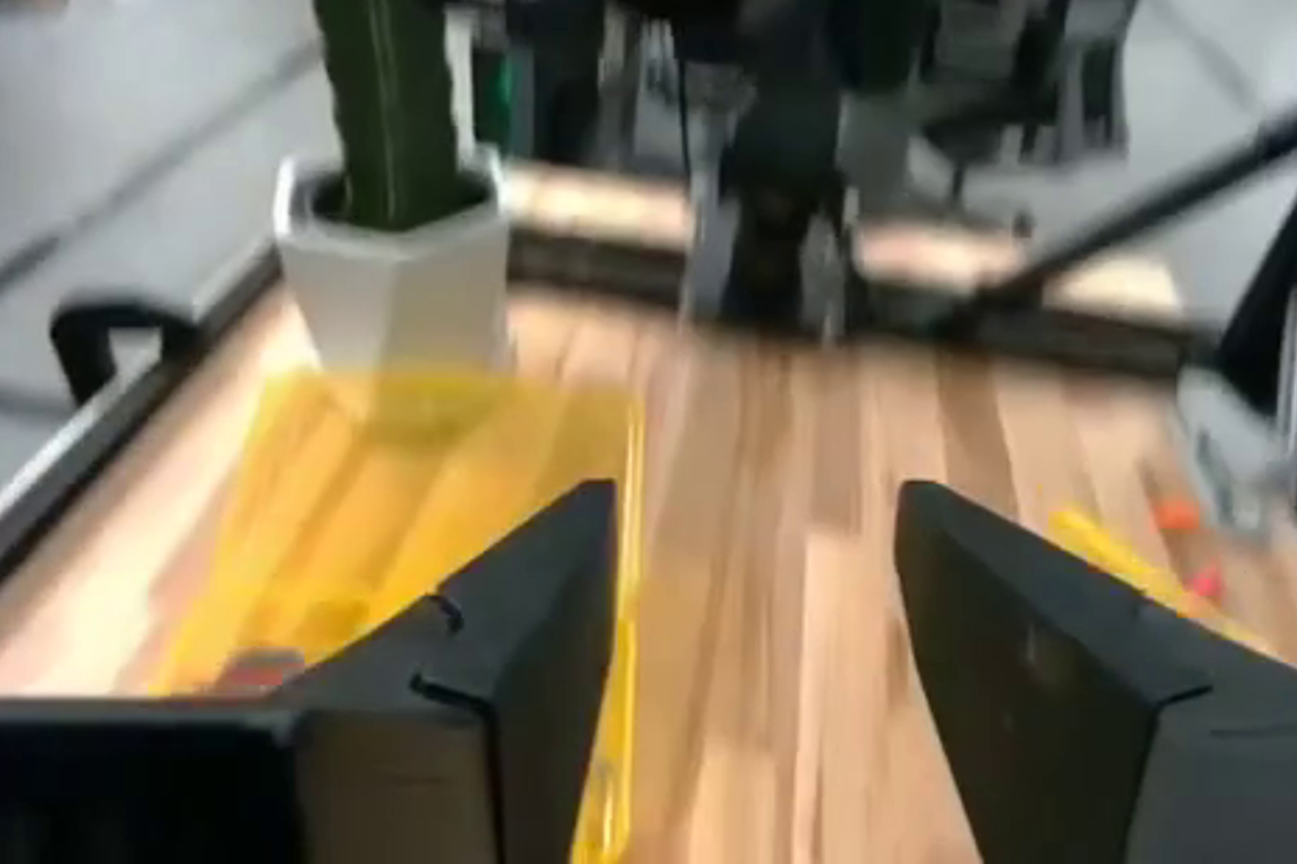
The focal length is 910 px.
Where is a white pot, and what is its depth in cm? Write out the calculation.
Position in the image: (395, 292)
Edge pixels: (283, 264), (507, 264)
Apparent size = 507 - 283 = 224 px
True size ≈ 12.3 cm
Distance from the camera = focal length × true size / apparent size = 910 × 12.3 / 224 = 50.0 cm
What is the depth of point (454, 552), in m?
0.50
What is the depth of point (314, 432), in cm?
56.0
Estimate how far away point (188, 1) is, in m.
3.50
